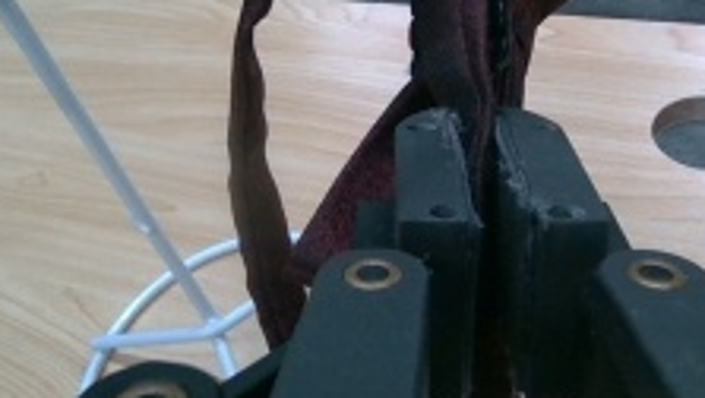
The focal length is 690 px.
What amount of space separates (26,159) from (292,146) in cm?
16.8

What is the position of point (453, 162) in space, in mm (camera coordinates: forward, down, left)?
(88, -5, -13)

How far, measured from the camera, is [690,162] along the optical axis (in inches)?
11.81

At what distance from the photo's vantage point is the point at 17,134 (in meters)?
0.45

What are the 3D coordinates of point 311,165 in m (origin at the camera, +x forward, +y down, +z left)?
(0.356, -0.018, 0.020)

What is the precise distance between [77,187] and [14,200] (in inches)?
1.49

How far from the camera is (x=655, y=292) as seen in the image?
0.07 meters

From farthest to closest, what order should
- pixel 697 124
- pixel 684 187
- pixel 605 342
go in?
1. pixel 697 124
2. pixel 684 187
3. pixel 605 342

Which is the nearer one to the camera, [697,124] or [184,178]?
[697,124]

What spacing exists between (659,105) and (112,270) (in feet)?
0.91

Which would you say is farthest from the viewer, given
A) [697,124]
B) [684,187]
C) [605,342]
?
[697,124]

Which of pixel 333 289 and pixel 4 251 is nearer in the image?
pixel 333 289

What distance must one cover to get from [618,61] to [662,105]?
0.04 metres

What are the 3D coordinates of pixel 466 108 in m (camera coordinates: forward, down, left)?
(0.099, -0.013, -0.017)

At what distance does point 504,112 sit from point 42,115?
16.20 inches

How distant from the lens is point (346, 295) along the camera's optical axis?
0.07 meters

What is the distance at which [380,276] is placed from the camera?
74 millimetres

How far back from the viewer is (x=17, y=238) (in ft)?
1.24

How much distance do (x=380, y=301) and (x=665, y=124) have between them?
0.29 metres

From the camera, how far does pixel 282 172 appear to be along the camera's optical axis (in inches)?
14.14

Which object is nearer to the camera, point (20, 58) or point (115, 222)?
point (115, 222)

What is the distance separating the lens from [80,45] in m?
0.50

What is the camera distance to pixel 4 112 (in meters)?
0.47
